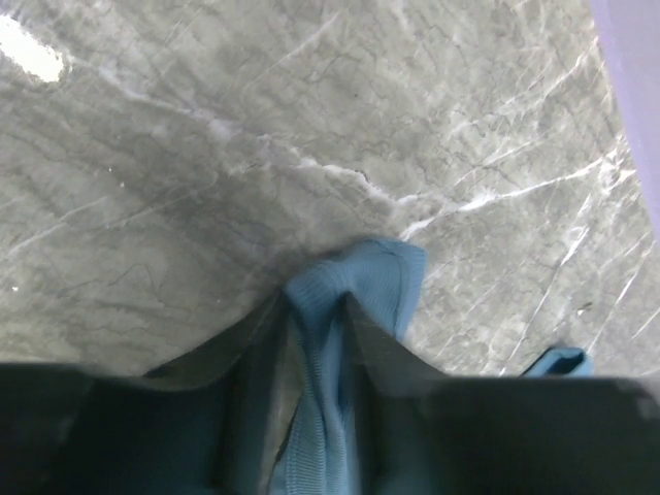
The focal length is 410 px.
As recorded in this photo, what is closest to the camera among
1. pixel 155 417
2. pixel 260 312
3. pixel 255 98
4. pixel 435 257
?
pixel 155 417

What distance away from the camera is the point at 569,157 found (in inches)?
9.33

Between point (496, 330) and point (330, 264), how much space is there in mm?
142

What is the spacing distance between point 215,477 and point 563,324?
11.45 inches

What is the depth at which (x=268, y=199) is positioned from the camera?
15.3 cm

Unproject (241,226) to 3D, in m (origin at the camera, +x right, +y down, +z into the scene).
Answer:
(-0.032, -0.009, 0.151)

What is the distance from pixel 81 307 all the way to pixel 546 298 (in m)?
0.265

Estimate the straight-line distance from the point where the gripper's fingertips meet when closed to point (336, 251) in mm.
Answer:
32

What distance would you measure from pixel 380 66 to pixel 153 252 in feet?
0.366

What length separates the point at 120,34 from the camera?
4.58 inches

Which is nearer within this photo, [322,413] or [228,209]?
[228,209]

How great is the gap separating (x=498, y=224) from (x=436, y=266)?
0.154ft

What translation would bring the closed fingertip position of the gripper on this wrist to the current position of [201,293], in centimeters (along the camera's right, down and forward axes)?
(-4.2, -0.1, 0.2)

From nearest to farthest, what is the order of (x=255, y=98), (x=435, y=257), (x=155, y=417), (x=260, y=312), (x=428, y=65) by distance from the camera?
1. (x=155, y=417)
2. (x=260, y=312)
3. (x=255, y=98)
4. (x=428, y=65)
5. (x=435, y=257)

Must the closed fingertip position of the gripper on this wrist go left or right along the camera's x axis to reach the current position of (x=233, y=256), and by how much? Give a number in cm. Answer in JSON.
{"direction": "left", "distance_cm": 3.0}

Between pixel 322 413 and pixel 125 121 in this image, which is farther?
pixel 322 413

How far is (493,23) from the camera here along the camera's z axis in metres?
0.182

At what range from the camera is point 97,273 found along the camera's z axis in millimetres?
132

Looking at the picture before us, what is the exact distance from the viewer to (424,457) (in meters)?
0.036

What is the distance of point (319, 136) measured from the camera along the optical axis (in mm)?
156

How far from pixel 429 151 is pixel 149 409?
16.7cm

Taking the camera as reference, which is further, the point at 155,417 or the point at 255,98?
the point at 255,98

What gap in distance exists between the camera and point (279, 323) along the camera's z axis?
0.132 metres

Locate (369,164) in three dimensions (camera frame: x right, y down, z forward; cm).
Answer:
(1.7, -3.6, 17.1)

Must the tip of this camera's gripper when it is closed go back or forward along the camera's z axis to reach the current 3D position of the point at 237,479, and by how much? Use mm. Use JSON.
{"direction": "back", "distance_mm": 71}

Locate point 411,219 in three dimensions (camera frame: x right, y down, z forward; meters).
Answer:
(0.039, -0.015, 0.191)

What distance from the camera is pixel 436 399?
0.033 metres
